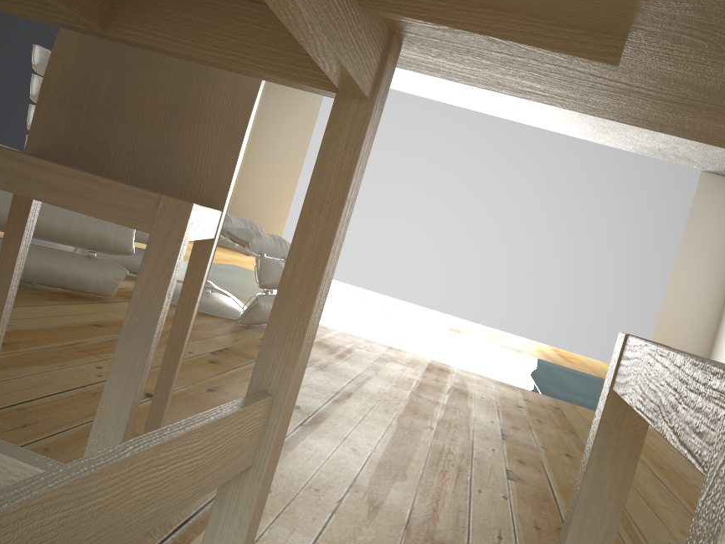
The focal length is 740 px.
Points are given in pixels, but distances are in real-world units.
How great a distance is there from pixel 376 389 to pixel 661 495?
3.10 ft

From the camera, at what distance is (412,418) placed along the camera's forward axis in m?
2.24

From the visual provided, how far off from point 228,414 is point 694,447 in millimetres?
542

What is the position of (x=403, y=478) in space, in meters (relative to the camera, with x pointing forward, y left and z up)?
(1.60, -0.09, -0.44)

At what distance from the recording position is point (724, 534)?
289 millimetres

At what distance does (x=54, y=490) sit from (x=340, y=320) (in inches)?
158

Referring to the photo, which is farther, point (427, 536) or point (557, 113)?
point (557, 113)

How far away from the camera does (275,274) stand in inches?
121

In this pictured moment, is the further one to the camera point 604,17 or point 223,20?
point 223,20

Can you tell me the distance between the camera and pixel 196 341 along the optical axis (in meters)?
2.45

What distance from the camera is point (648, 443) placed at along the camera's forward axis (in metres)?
3.19

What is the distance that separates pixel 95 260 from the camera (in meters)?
2.66

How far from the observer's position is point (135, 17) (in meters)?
1.02

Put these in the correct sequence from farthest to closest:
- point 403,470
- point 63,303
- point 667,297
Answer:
point 667,297, point 63,303, point 403,470

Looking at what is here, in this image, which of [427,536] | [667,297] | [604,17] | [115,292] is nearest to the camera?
[604,17]

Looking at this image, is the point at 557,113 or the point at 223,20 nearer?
the point at 223,20

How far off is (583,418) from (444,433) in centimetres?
141

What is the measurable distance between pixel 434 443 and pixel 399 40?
1307 mm

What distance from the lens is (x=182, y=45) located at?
100cm

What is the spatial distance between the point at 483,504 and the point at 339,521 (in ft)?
1.50

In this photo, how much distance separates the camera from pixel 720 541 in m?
0.29

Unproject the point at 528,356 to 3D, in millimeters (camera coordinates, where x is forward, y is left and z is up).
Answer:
(6107, -1369, -692)

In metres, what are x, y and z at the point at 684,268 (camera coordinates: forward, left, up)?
(8.47, -3.71, 0.04)
